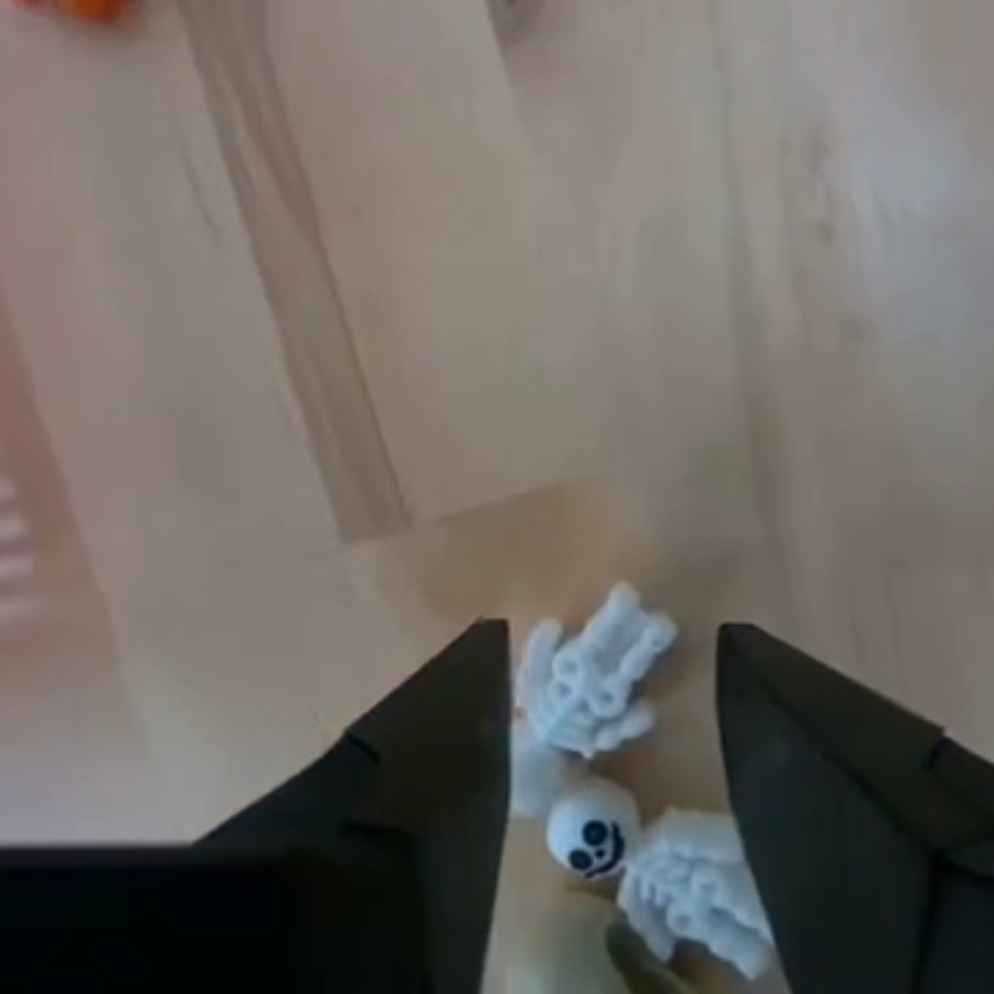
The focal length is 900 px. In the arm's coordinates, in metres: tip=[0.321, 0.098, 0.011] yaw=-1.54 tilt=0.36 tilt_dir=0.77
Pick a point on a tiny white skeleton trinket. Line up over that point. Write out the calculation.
Tiny white skeleton trinket: pixel (597, 724)
Where the gripper would land: (634, 634)
Gap right in the picture ≈ -0.004 m
Gap up in the picture ≈ -0.013 m
Picture right, in the arm's axes = (cos(yaw), sin(yaw)) = (cos(-1.54), sin(-1.54)) = (0.031, -1.000)
Picture up, in the arm's axes = (-sin(yaw), cos(yaw)) = (1.000, 0.031)
Move = gap right × picture right + gap up × picture up = -0.004 × (0.031, -1.000) + (-0.013) × (1.000, 0.031) = (-0.013, 0.004) m
Target = tip + move = (0.321, 0.098) + (-0.013, 0.004) = (0.308, 0.102) m
Distance to move = √((-0.013)² + 0.004²) = 0.014 m
Lined up already (within 0.02 m)? 0.014 < 0.02, so yes
